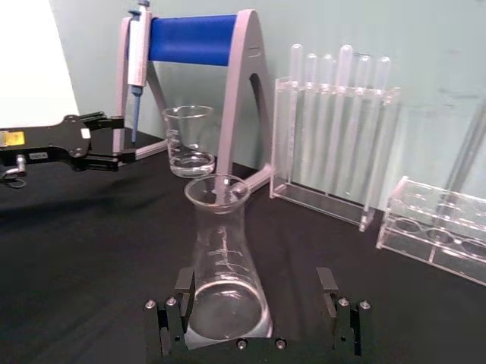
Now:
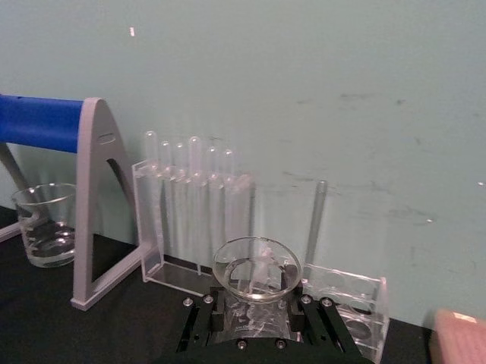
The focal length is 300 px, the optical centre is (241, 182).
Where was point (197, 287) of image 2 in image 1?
[323, 207]
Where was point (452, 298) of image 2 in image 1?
out of view
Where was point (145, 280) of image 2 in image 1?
[272, 196]
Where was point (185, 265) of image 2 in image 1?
[309, 187]
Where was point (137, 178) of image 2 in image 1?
[279, 93]
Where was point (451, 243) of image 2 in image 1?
out of view
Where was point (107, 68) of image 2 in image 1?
out of view
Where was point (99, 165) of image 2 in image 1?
[245, 78]
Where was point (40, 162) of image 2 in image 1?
[177, 90]
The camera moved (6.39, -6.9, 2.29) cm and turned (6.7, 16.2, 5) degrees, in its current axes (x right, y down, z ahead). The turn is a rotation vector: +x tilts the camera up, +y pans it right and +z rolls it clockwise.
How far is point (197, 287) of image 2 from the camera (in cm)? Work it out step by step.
In image 1: (323, 207)
Lens distortion: small
With the camera's turn undone = (323, 207) rotated by (-6.7, -16.2, -5) degrees = (240, 238)
Disparity in y = 238 − 287 = -49 px
Pixels from centre = 238 − 182 = 56 px
Depth = (focal length × move down − pixels from centre × move ahead) ÷ disparity = (300 × (-6.9) − 56 × 2.29) ÷ (-49) = (-2070 − 128.24) ÷ (-49) = -2198.24 ÷ (-49) = 44.9 cm
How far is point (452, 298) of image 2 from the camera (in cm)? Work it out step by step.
In image 1: out of view, so can't triangulate
Depth ≈ 36.1 cm
